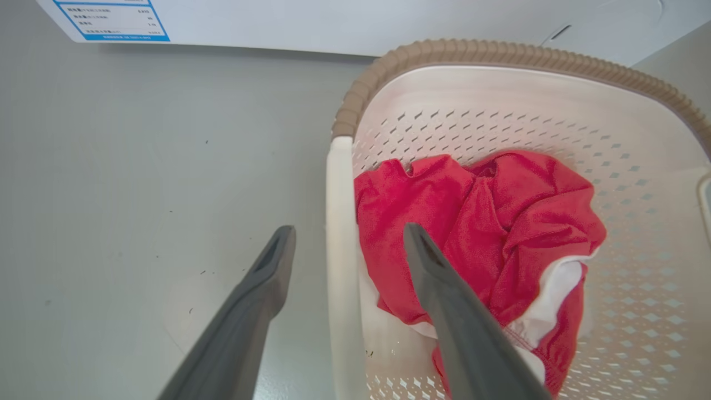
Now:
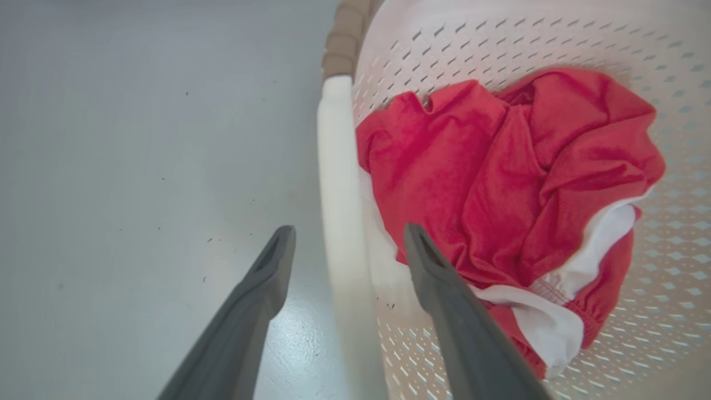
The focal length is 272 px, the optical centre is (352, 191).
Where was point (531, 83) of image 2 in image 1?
[493, 160]
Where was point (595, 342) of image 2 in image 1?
[562, 395]
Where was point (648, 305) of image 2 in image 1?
[610, 362]
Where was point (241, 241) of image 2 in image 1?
[233, 278]
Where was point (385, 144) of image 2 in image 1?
[373, 199]
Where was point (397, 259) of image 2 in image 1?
[378, 305]
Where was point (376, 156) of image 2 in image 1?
[364, 209]
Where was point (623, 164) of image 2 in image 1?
[569, 227]
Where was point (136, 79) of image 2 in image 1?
[166, 128]
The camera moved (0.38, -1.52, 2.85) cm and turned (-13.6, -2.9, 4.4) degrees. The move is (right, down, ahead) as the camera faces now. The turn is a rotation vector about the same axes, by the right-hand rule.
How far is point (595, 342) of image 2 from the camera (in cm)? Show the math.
Match in image 1: (562, 395)
Lens distortion: too large to triangulate
Estimated depth ≈ 18.4 cm
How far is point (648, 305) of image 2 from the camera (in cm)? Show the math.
Match in image 1: (610, 362)
Lens distortion: too large to triangulate
Estimated depth ≈ 19.5 cm
